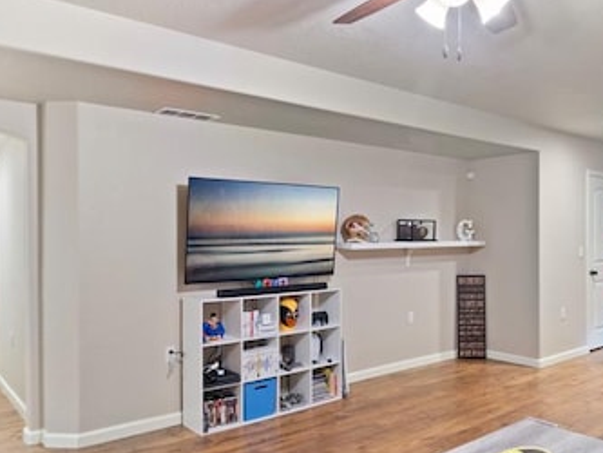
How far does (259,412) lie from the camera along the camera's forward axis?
4250mm

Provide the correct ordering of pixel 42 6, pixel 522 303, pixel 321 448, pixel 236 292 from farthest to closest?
pixel 522 303
pixel 236 292
pixel 321 448
pixel 42 6

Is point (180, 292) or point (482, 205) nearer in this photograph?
point (180, 292)

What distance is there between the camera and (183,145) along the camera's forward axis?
14.2 feet

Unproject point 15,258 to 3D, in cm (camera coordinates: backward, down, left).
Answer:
(-475, 25, 217)

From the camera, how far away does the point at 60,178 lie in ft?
13.1

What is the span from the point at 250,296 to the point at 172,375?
796mm

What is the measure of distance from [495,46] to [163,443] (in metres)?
3.35

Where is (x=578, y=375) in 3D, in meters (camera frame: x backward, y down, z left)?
(-4.88, 1.44, -2.65)

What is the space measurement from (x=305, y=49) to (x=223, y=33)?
1.60ft

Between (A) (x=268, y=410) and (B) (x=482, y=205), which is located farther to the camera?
(B) (x=482, y=205)

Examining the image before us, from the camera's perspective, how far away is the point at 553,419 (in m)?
3.79

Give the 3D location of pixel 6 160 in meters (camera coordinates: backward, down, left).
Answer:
(-4.98, -0.53, 2.34)

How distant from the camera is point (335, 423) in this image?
4037 millimetres

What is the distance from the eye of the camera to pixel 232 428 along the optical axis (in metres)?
4.07

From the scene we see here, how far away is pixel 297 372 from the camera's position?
14.8 feet

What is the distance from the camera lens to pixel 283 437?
3827 millimetres

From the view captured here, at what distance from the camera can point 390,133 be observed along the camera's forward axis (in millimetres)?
4597

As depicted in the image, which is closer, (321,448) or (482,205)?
(321,448)

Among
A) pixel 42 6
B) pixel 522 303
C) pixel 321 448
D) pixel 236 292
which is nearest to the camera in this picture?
pixel 42 6

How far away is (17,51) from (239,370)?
2.48 meters

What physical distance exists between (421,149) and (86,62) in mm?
3271

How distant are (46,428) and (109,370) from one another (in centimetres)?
53
